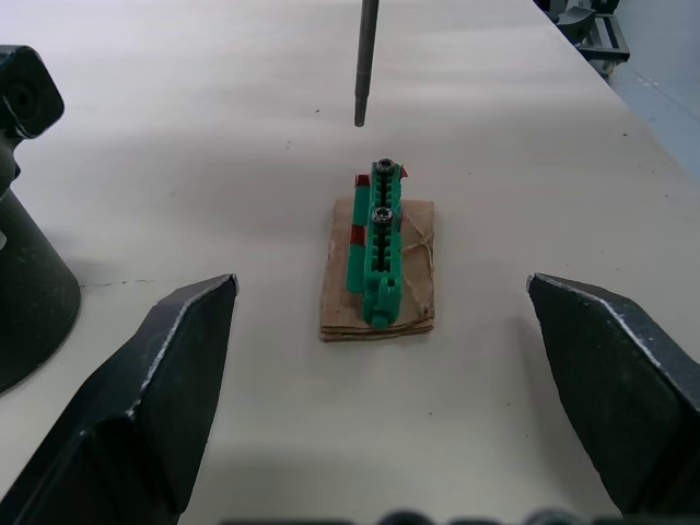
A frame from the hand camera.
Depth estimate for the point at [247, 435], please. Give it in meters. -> ~0.085 meters.
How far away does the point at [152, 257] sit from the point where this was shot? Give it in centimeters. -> ~11.9 centimeters.
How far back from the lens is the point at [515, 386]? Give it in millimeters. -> ~91 millimeters.
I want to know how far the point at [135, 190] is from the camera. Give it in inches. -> ~5.5 inches.
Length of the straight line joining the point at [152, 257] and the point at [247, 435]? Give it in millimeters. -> ~60 millimeters.
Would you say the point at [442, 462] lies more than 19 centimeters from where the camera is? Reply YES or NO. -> NO.
